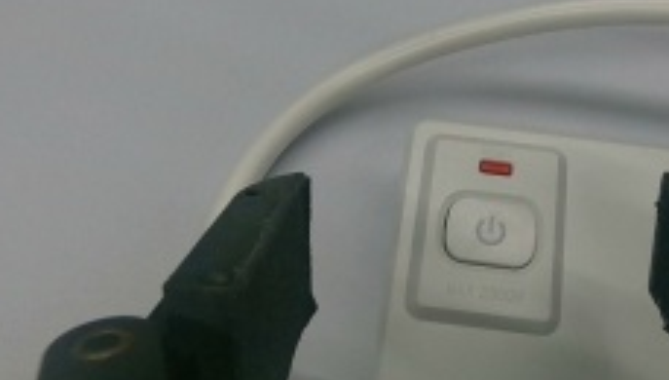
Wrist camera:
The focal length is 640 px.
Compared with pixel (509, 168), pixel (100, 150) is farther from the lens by 1.7 in.
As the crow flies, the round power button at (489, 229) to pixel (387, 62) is 2.1 in.
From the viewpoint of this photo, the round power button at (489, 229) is 4.8 in away.
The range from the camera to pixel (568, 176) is 5.0 in.
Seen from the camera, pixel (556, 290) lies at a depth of 4.7 in.
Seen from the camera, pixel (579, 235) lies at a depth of 4.8 in.
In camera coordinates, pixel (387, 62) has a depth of 6.1 in.
